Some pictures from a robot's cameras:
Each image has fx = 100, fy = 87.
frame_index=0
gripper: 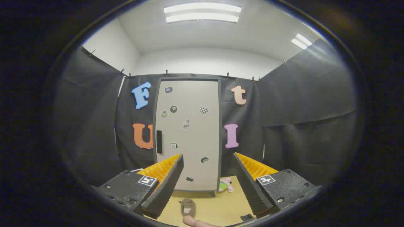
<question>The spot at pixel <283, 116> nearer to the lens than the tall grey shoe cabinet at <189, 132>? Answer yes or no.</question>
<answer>no</answer>
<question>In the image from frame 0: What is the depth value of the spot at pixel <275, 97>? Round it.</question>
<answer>Looks like 80 centimeters.</answer>
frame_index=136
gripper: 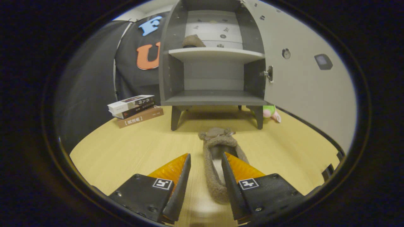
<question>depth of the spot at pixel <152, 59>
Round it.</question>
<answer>61 centimeters or so.</answer>
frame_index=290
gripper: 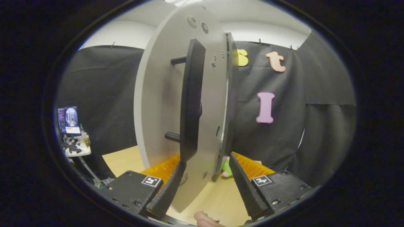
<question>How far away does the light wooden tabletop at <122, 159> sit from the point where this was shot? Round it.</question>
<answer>59 centimeters or so.</answer>
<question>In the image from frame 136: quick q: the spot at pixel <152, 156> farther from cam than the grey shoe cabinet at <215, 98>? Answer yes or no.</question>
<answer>no</answer>
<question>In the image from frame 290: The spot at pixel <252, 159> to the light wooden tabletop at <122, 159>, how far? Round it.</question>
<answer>About 124 centimeters.</answer>
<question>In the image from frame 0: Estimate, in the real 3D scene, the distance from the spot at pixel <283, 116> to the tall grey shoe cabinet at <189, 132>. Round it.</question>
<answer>Looks like 79 centimeters.</answer>
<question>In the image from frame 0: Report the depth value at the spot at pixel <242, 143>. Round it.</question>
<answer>It's about 118 centimeters away.</answer>
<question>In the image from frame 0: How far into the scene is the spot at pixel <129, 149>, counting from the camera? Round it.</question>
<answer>96 centimeters or so.</answer>
